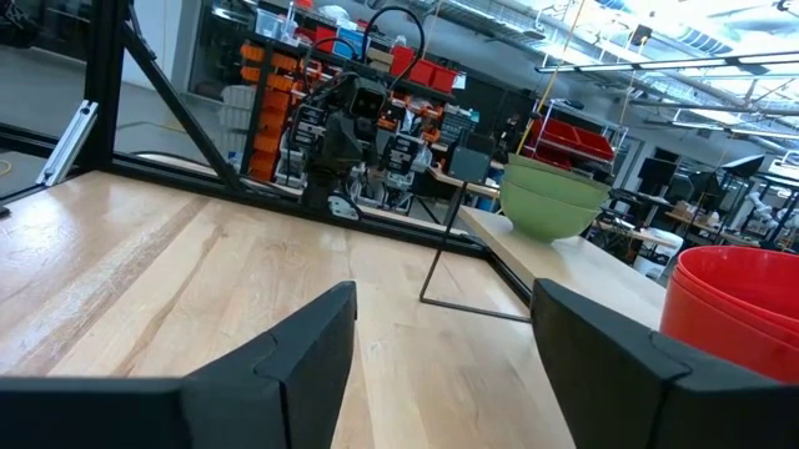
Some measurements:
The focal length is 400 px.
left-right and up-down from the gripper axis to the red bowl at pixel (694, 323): right: 16.0cm and down: 7.9cm
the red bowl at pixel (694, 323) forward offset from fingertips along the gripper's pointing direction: 10.1cm
